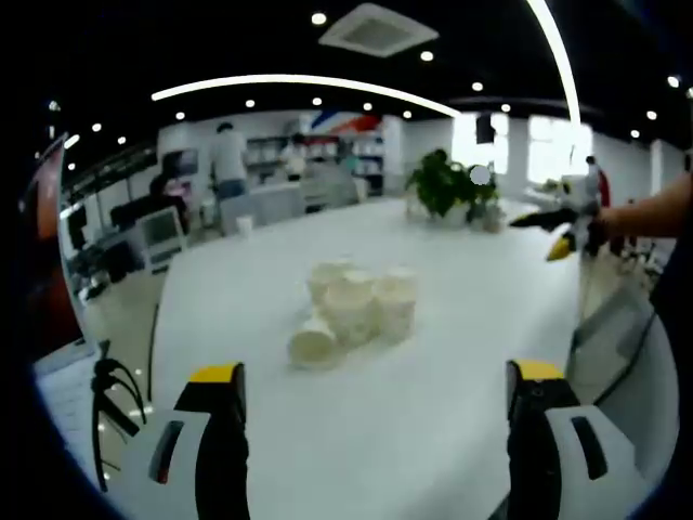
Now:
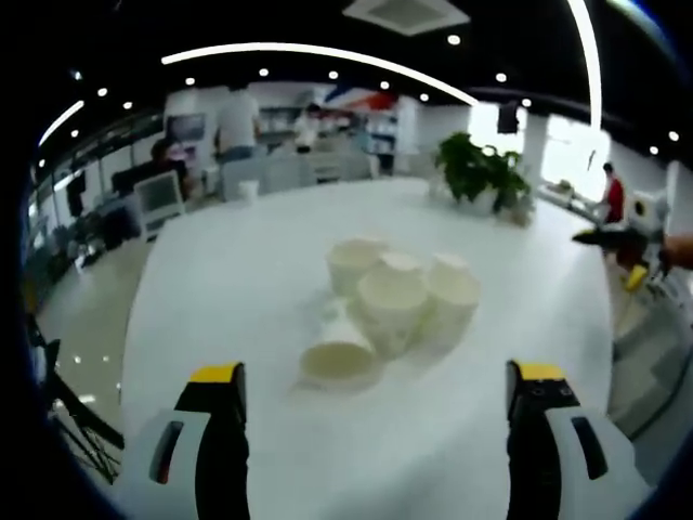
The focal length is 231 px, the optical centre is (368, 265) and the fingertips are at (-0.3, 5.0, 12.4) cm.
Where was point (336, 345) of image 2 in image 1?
[309, 333]
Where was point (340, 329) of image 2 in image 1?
[311, 324]
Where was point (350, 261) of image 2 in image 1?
[320, 280]
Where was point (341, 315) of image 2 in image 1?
[314, 316]
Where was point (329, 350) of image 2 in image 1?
[305, 337]
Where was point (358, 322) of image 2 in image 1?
[326, 320]
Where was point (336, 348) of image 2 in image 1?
[310, 335]
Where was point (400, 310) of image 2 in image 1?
[352, 309]
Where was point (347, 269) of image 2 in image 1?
[318, 285]
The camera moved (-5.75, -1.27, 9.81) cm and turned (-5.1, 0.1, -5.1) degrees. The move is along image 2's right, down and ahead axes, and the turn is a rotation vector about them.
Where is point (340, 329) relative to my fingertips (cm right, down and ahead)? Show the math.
Match in image 1: (311, 324)
Lens distortion: too large to triangulate
Depth: about 20.0 cm
Right of the camera: about -2.5 cm
Down from the camera: about 5.7 cm
From the fingertips = (right, down, depth) - fingertips = (-2.5, 5.7, 20.0) - (-0.3, 5.0, 12.4) = (-2.2, 0.7, 7.6) cm
Between the fingers? no
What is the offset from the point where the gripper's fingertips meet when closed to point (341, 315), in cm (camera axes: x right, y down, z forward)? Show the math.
Match in image 1: (314, 316)
Lens distortion: too large to triangulate
Depth: about 22.6 cm
Right of the camera = (x - centre x) * depth / focal length = (341 - 368) * 22.6 / 231 = -2.6 cm
Down from the camera = (y - centre y) * depth / focal length = (315 - 265) * 22.6 / 231 = 4.9 cm
From the fingertips = (right, down, depth) - fingertips = (-2.6, 4.9, 22.6) - (-0.3, 5.0, 12.4) = (-2.3, -0.1, 10.2) cm
Between the fingers? no
